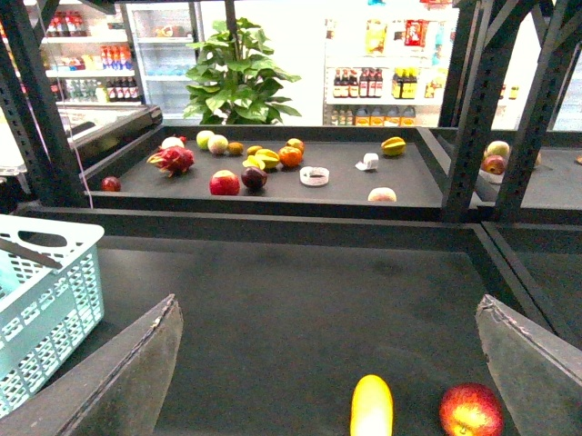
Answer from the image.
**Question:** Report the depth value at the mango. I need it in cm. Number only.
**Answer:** 47.8

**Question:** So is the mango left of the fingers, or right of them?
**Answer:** right

